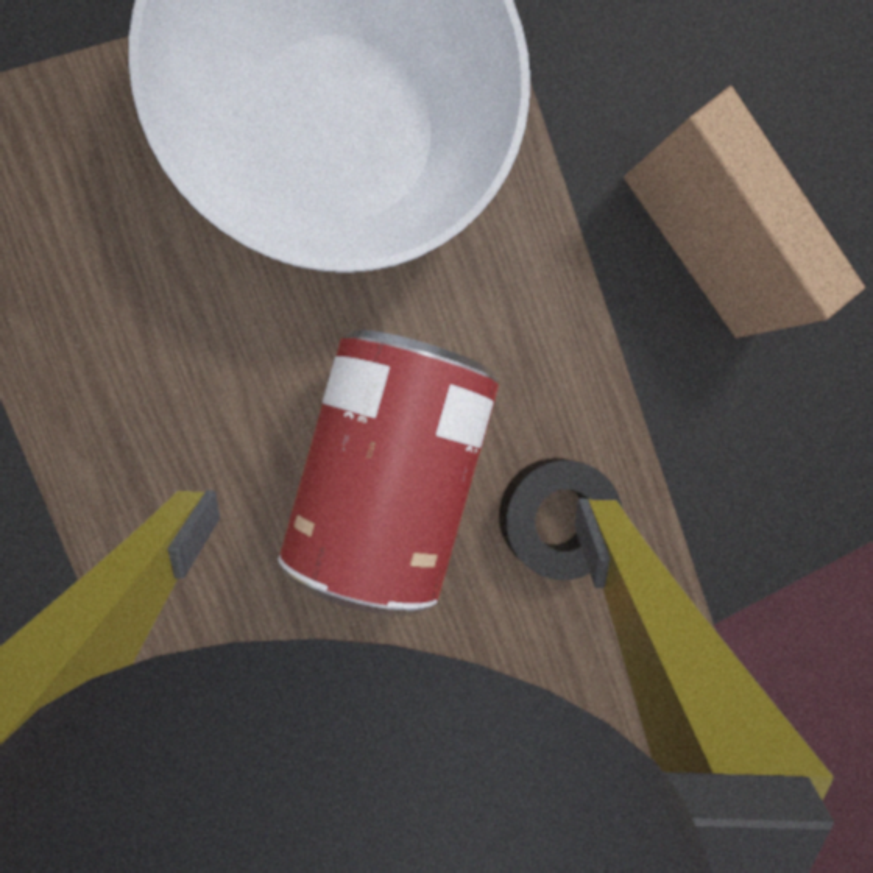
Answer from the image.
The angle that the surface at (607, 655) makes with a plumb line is 90°.
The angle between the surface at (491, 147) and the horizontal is 61°.
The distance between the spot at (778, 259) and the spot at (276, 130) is 24.1 cm.
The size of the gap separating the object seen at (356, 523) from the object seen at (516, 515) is 2.9 cm.
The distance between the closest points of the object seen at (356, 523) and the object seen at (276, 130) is 2.5 cm.
